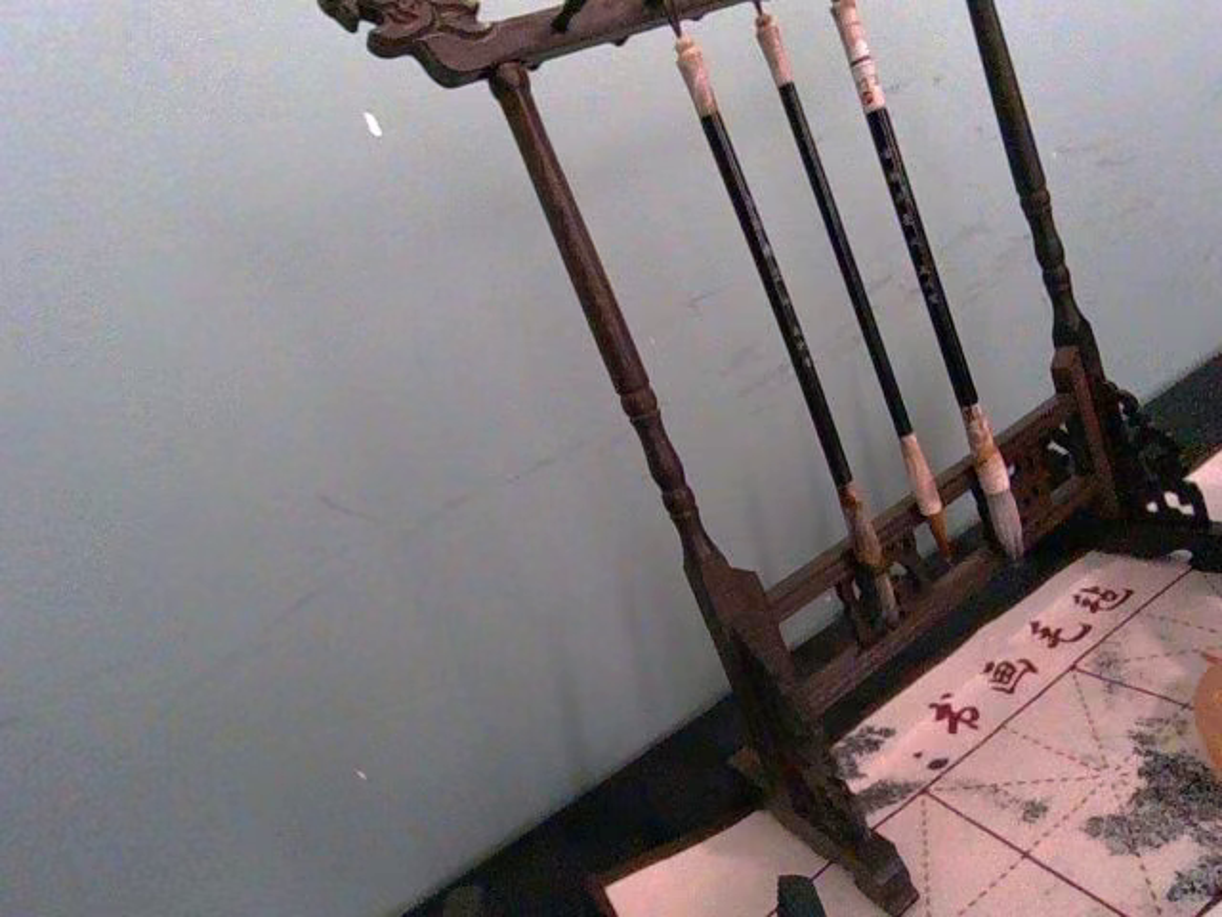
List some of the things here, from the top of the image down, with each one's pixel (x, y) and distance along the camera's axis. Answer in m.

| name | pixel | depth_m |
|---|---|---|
| dark wooden brush rack | [1091, 449] | 0.333 |
| black calligraphy brush | [991, 472] | 0.304 |
| black calligraphy brush | [865, 547] | 0.285 |
| white calligraphy felt mat | [1054, 763] | 0.244 |

